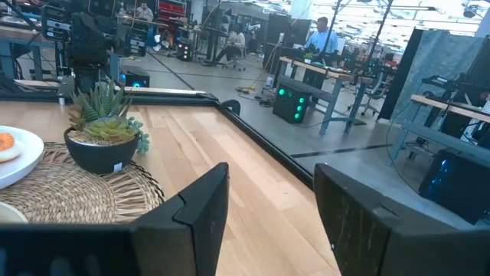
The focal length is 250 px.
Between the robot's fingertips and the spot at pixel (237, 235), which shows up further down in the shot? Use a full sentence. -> The spot at pixel (237, 235) is further down in the shot.
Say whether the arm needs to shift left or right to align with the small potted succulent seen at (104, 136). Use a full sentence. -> Relative to my fingers, the small potted succulent seen at (104, 136) is on my left.
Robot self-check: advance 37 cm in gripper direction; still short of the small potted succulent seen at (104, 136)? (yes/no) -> No
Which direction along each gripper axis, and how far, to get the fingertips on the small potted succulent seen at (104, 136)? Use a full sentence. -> Measured from the fingertips in the tool frame, the small potted succulent seen at (104, 136) lies 20.8 cm to the left, 6.5 cm down and 22.9 cm forward.
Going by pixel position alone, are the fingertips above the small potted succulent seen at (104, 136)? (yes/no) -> No.
